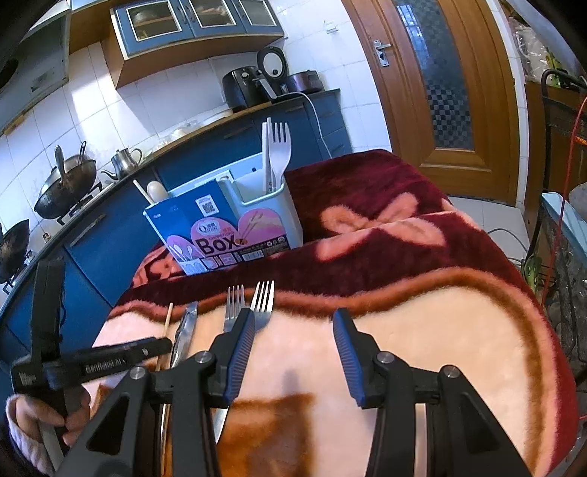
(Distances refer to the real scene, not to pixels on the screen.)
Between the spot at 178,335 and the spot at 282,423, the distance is 6 inches.
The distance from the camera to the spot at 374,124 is 51 inches.
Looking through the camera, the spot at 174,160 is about 26 inches away.
